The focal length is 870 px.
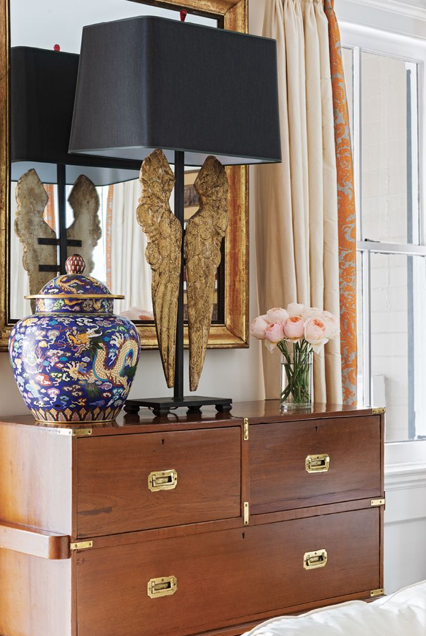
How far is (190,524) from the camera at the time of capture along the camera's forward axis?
2.08 m

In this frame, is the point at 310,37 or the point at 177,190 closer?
the point at 177,190

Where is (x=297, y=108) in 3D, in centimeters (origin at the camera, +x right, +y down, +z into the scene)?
(28, -70, 292)

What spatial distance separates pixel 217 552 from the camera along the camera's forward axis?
2131 millimetres

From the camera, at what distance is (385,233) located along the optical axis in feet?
11.6

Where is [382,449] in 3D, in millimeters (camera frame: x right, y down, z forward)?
(500, 387, 2568)

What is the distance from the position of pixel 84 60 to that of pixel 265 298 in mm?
1044

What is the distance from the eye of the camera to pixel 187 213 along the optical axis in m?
2.69

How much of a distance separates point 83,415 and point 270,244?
44.2 inches

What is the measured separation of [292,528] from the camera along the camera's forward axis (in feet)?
7.54

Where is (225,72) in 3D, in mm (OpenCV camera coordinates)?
(33, -635, 2264)

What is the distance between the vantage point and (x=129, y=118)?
213 centimetres

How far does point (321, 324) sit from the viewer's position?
8.28ft

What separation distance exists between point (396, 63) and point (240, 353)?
1512 mm

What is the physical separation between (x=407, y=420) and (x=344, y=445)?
4.06 ft

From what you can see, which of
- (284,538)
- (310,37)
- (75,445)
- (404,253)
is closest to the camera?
(75,445)

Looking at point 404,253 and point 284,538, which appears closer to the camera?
point 284,538

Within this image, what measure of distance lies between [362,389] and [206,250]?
1.32 m

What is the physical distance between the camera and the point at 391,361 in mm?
3562

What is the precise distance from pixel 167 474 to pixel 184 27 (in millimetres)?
1101

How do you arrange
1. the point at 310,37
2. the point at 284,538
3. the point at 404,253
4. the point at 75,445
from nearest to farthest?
1. the point at 75,445
2. the point at 284,538
3. the point at 310,37
4. the point at 404,253

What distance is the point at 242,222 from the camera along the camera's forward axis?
2861 millimetres

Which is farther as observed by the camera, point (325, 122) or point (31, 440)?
point (325, 122)
